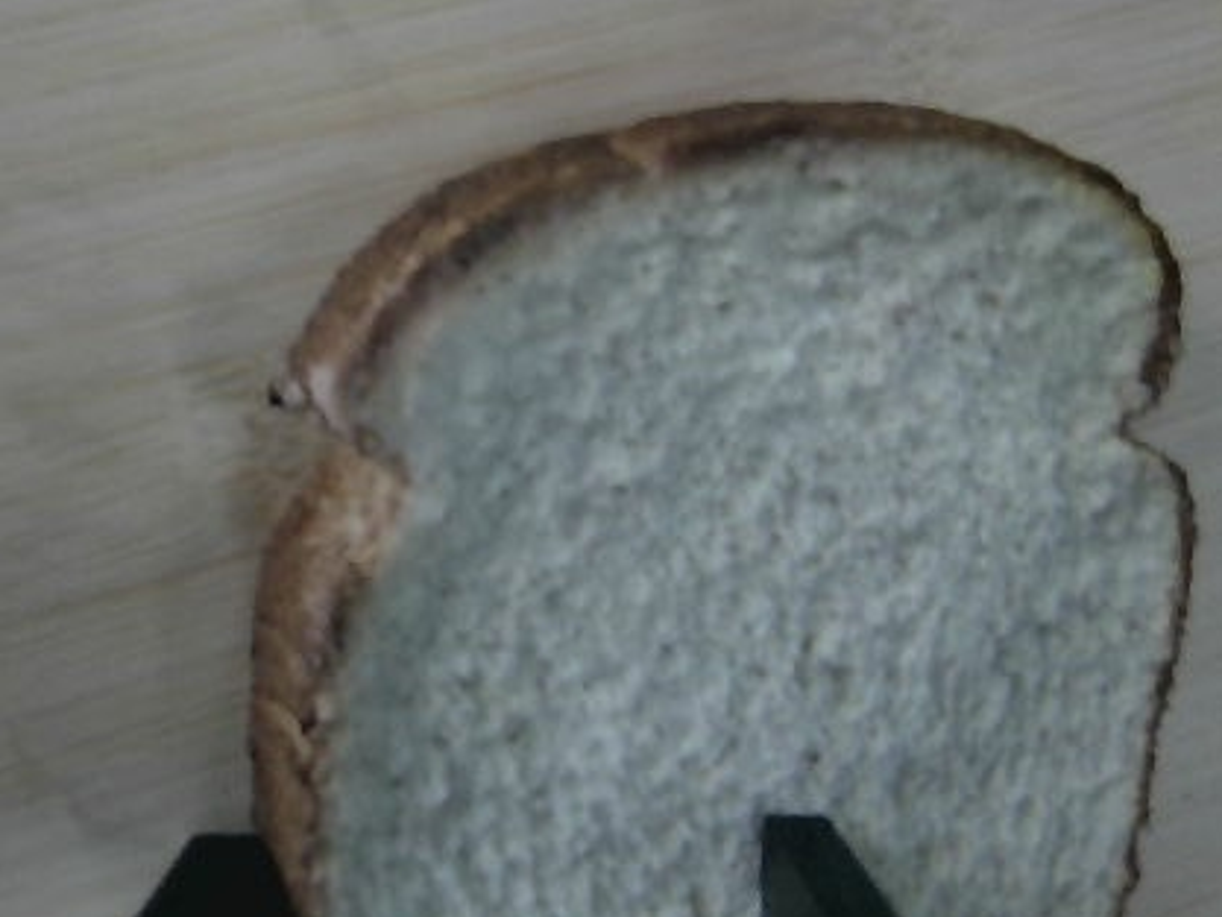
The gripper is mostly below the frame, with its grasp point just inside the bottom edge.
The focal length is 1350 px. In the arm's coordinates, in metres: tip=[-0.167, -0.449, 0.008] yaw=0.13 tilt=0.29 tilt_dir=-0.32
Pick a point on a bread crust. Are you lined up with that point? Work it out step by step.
Bread crust: pixel (332, 534)
Spot straight below the gripper: (504, 895)
Error right in the picture ≈ -0.024 m
Error up in the picture ≈ 0.055 m
Picture right, in the arm's axes = (cos(yaw), sin(yaw)) = (cos(0.13), sin(0.13)) = (0.992, 0.130)
Picture up, in the arm's axes = (-sin(yaw), cos(yaw)) = (-0.130, 0.992)
Move = error right × picture right + error up × picture up = -0.024 × (0.992, 0.130) + 0.055 × (-0.130, 0.992) = (-0.031, 0.051) m
Goal = tip + move = (-0.167, -0.449) + (-0.031, 0.051) = (-0.198, -0.398) m
Distance to move = √((-0.031)² + 0.051²) = 0.060 m
Lined up (within 0.02 m)? 0.060 ≥ 0.02, so no
